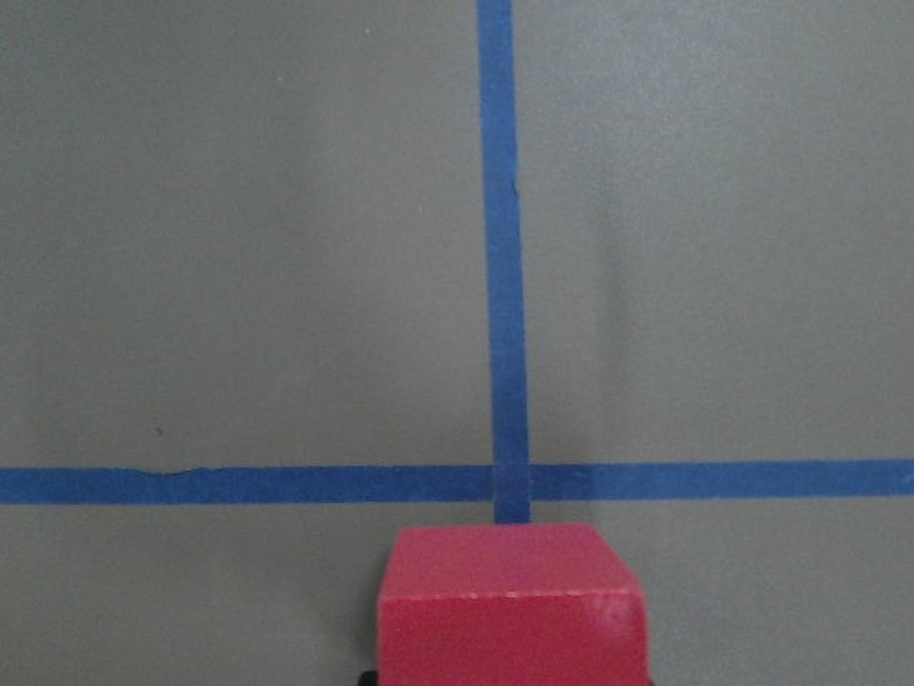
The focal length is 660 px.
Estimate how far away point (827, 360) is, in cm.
18.5
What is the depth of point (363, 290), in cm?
18.8
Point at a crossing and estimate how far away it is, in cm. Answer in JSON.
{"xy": [497, 483], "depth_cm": 18.4}
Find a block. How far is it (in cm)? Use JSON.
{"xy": [511, 600], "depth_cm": 12.5}
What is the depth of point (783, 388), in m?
0.185
